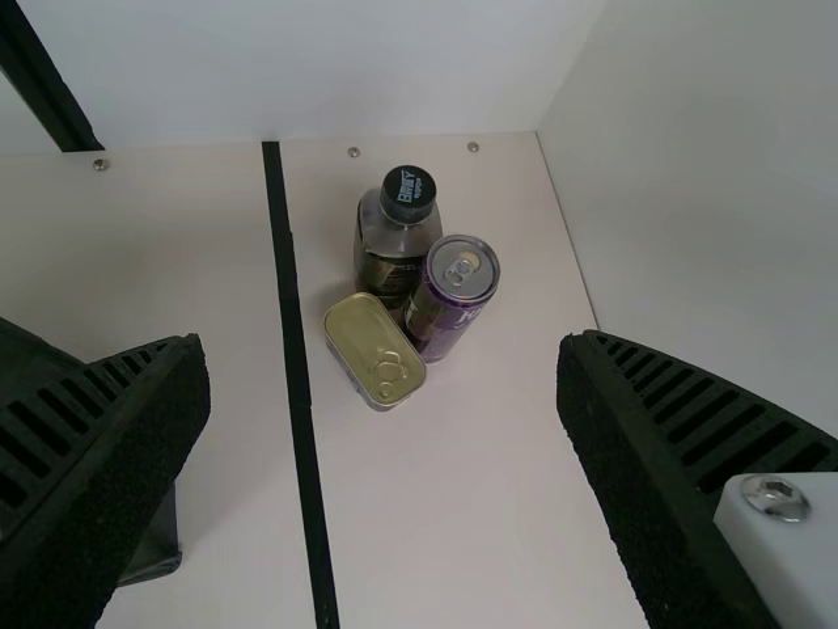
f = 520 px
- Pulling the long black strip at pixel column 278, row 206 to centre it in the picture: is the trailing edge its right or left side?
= left
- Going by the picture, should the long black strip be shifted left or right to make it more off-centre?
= left
